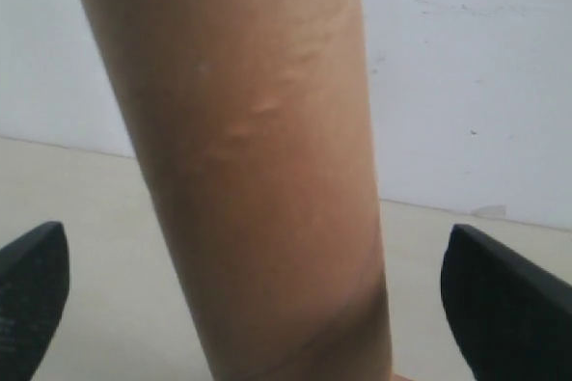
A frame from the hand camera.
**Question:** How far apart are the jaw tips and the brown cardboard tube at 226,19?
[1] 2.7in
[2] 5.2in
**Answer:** 1

